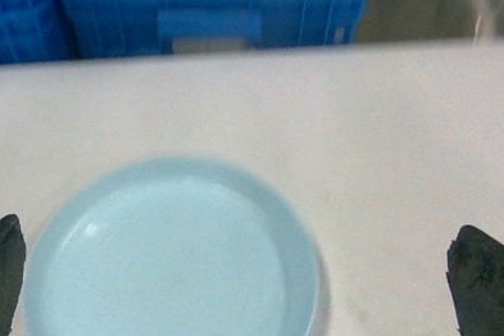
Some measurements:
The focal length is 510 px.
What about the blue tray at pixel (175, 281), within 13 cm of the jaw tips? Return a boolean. false
